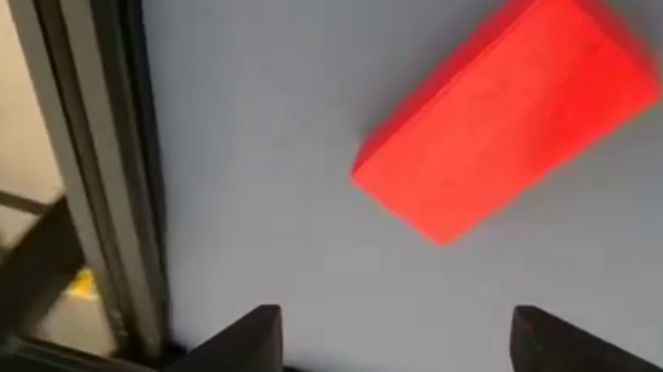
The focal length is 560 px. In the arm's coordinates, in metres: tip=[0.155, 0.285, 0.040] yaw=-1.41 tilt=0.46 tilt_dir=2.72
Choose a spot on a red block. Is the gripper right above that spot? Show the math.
Red block: at (547, 78)
Going straight down, the gripper lands at: (434, 231)
Offset right in the image ≈ 0.017 m
Offset up in the image ≈ 0.042 m
Image right, in the arm's axes = (cos(yaw), sin(yaw)) = (cos(-1.41), sin(-1.41)) = (0.160, -0.987)
Image up, in the arm's axes = (-sin(yaw), cos(yaw)) = (0.987, 0.160)
Move = offset right · image right + offset up · image up = 0.017 · (0.160, -0.987) + 0.042 · (0.987, 0.160) = (0.044, -0.010) m
Target = tip + move = (0.155, 0.285) + (0.044, -0.010) = (0.199, 0.275) m
Distance to move = √(0.044² + (-0.010)²) = 0.045 m
Lined up (within 0.02 m)? 0.045 ≥ 0.02, so no
